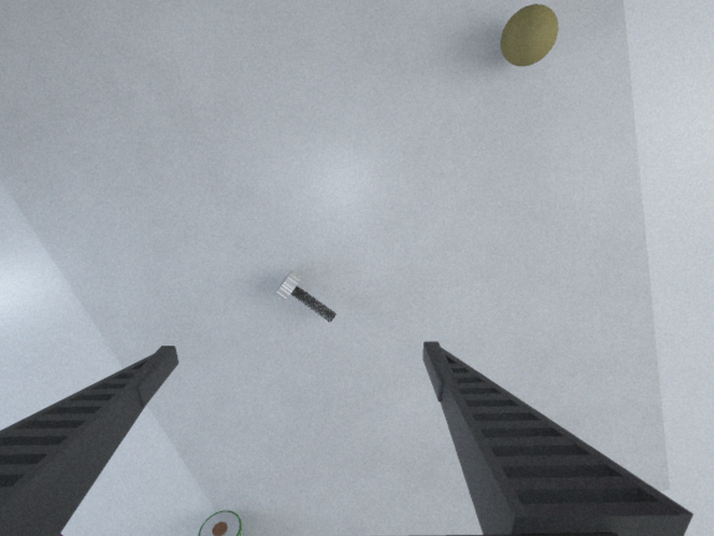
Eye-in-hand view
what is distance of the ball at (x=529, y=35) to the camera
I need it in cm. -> 16.8
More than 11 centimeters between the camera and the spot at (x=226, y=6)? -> yes
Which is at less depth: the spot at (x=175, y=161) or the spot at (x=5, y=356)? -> spot at (x=175, y=161)
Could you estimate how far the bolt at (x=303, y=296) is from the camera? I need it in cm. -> 21.8
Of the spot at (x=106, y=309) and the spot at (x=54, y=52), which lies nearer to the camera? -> spot at (x=54, y=52)
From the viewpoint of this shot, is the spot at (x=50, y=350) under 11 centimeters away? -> no
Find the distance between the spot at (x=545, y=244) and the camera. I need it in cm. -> 22.3
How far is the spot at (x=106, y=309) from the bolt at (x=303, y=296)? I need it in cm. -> 13.8
